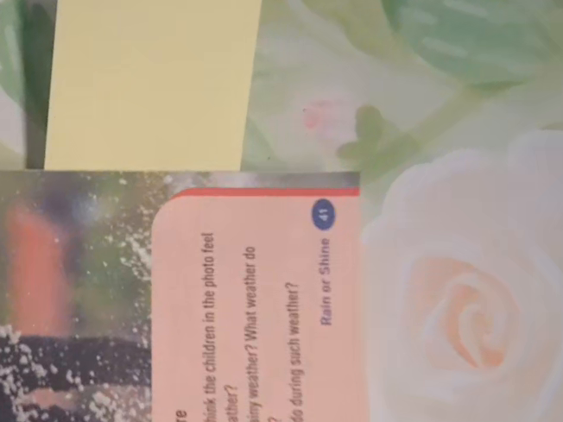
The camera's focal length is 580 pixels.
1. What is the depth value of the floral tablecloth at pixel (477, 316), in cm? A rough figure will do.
18 cm from the camera.
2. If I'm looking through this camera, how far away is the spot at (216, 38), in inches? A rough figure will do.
Somewhere near 7 in.
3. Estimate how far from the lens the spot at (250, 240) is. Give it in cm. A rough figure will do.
It's roughly 16 cm from the lens.
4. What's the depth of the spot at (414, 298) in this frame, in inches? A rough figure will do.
Looks like 7 in.
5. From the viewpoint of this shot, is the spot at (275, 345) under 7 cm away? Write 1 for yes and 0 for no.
0
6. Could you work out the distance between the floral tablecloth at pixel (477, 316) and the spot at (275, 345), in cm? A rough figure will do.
That's roughly 6 cm.
